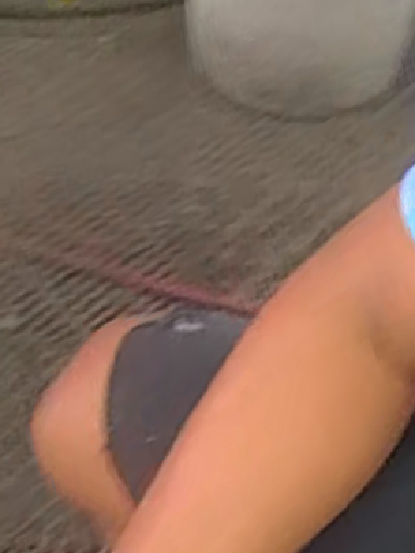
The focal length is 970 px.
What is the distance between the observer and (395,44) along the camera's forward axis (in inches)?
42.27

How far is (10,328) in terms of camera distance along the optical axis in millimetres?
989

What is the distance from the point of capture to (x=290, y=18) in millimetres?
1038

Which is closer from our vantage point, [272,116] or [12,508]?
[12,508]

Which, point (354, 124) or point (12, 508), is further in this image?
point (354, 124)

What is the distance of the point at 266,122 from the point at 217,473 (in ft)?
2.386

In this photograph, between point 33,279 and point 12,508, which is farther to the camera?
point 33,279

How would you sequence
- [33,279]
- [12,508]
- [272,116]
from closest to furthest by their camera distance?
[12,508]
[33,279]
[272,116]

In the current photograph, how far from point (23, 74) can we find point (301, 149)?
35.2 centimetres

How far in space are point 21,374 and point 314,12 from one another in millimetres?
481

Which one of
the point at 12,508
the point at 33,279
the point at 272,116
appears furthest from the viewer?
the point at 272,116

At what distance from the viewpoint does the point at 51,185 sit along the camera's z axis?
42.29 inches

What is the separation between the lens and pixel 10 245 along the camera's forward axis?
1031 mm

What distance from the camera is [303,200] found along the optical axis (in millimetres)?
1074

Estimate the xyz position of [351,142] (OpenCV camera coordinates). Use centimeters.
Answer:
(16.7, -15.5, 111.6)

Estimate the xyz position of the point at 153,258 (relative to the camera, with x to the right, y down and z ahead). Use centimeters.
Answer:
(-5.7, -1.9, 103.3)

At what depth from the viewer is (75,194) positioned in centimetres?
107.0

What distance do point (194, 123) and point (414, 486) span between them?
2.158ft

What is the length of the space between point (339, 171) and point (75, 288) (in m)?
0.330

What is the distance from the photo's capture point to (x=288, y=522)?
18.09 inches

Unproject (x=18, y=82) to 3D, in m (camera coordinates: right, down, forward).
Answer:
(-0.227, -0.233, 1.172)

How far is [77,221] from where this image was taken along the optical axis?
3.447 ft

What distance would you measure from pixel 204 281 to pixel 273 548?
1.877 ft
